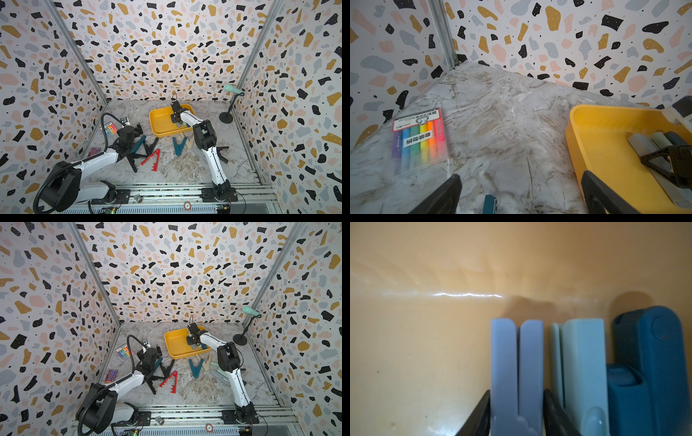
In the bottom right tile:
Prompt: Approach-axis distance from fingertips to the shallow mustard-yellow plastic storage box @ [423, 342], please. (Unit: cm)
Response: Approx. 1.8 cm.

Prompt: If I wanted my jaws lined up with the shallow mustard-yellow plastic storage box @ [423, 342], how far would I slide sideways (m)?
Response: Left: 0.077 m.

